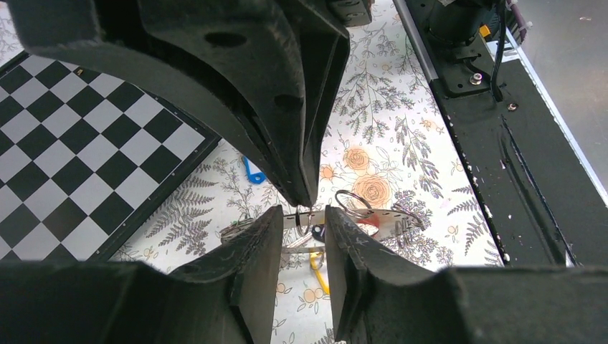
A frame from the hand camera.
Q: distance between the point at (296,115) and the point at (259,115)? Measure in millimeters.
approximately 11 mm
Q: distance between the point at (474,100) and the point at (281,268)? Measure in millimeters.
approximately 303 mm
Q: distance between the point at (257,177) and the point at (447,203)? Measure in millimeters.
approximately 210 mm
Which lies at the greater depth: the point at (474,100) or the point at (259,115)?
the point at (474,100)
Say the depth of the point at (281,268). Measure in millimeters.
approximately 315 mm
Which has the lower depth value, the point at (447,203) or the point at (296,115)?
the point at (296,115)
